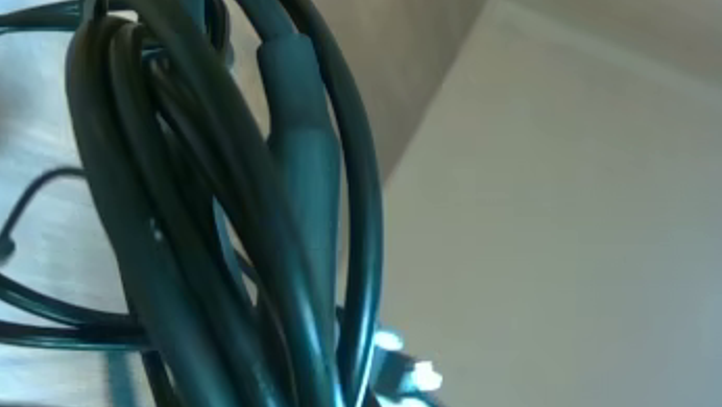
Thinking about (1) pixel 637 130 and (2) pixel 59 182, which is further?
(1) pixel 637 130

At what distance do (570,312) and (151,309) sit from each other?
2.695ft

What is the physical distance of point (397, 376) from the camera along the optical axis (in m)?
0.325

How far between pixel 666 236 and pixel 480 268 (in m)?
0.218

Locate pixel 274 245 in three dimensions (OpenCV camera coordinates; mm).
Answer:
(-10, 5, 76)

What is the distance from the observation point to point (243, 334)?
74 millimetres

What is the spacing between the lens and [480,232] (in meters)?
0.872

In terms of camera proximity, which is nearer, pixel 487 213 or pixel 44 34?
pixel 44 34

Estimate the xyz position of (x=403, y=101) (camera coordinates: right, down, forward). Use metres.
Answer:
(0.048, -0.119, 0.787)

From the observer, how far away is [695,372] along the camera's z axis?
80.6 cm

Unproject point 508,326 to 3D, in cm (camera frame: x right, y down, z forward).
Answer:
(17.8, 14.9, 85.3)

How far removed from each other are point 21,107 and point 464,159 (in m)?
0.656

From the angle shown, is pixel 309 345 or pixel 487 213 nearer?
pixel 309 345

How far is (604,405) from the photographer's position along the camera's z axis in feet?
2.693

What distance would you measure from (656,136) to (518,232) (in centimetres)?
20.1

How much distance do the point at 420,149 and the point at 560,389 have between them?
0.337 meters

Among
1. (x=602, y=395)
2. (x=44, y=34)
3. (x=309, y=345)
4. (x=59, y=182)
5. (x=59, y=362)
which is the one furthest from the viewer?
(x=602, y=395)

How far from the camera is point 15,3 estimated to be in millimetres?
266

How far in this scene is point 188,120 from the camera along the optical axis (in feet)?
0.265

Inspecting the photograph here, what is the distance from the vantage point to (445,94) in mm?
898

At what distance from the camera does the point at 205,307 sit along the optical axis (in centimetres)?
7.5

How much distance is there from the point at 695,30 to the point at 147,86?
0.769 meters

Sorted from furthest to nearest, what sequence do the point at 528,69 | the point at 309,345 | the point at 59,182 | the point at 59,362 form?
the point at 528,69
the point at 59,362
the point at 59,182
the point at 309,345
